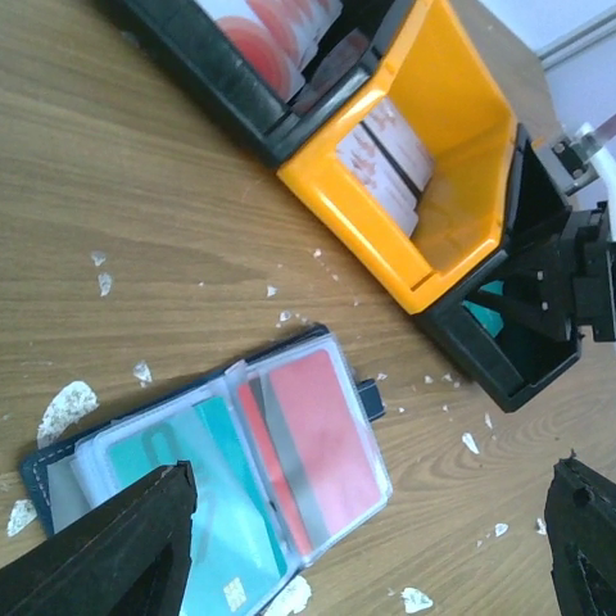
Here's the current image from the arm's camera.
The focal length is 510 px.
Sliding the teal sleeved card at 176,449 straight sideways out of the frame, which way is the shorter trip, left or right? -> left
To tow the orange tray at 457,154 further from the centre of the photo, which side of it should the rope be tied to, left or right? -> right
A puck slides from the orange tray at 457,154 horizontally toward the left border of the image. Will it go over the image's central vertical line? -> yes
Going to the teal sleeved card at 176,449 after the red sleeved card at 322,430, would the gripper head left or right? -> left
